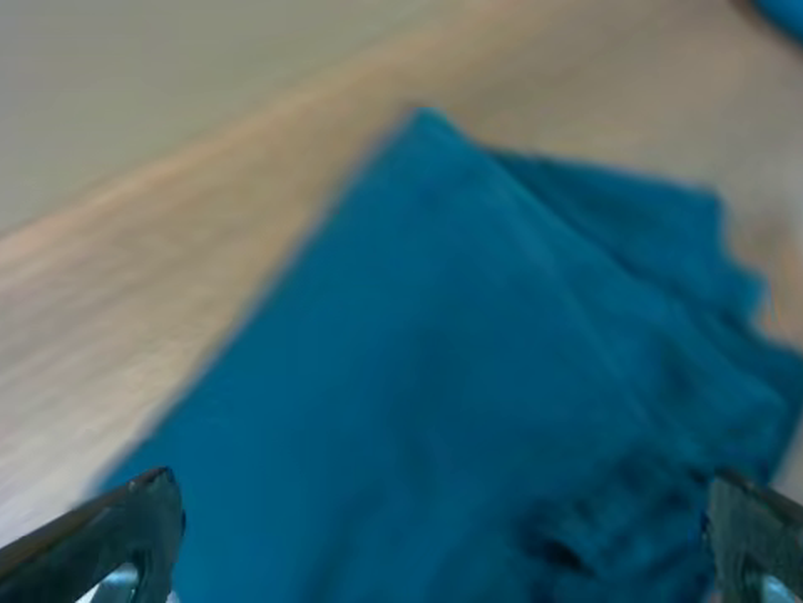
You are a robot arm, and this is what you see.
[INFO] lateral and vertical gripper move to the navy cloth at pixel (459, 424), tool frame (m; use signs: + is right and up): [0.006, -0.099]
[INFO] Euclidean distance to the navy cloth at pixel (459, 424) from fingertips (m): 0.175
